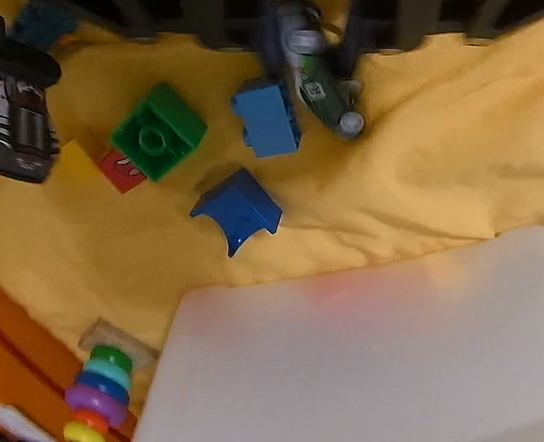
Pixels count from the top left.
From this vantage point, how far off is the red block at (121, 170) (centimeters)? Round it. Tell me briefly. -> The red block at (121, 170) sits about 18 cm away.
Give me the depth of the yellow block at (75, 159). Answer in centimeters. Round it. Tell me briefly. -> Around 19 cm.
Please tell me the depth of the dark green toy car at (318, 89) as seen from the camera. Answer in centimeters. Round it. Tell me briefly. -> Maybe 14 cm.
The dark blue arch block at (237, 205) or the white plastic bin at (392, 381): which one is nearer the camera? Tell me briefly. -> That would be the white plastic bin.
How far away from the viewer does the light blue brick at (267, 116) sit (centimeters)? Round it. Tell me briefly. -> That's 16 cm.
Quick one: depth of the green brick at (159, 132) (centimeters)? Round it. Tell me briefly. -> 17 cm.
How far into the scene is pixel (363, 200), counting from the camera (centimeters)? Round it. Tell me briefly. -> I'd estimate 18 cm.
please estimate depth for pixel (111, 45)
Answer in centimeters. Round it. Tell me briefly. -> It's about 16 cm away.
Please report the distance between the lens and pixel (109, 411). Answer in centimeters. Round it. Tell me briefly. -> It's roughly 27 cm from the lens.
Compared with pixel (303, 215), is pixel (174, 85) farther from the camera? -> no
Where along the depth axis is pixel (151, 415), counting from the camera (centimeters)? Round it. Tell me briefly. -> Its depth is about 19 cm.
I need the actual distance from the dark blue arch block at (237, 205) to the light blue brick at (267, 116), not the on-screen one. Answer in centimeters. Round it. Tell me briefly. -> It's about 5 cm.
